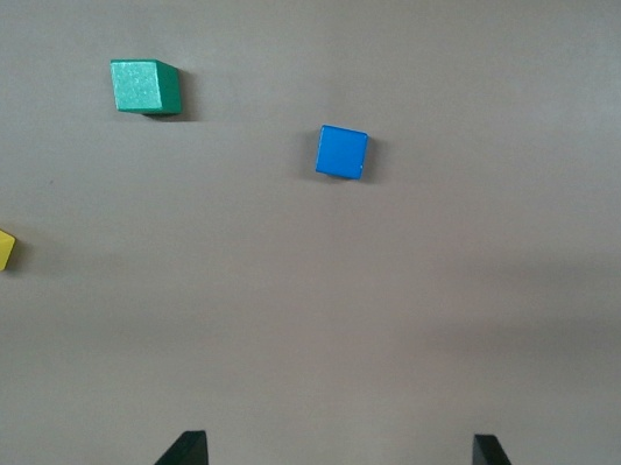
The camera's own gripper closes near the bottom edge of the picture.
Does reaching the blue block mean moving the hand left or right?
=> left
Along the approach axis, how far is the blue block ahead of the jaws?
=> 34.0 cm
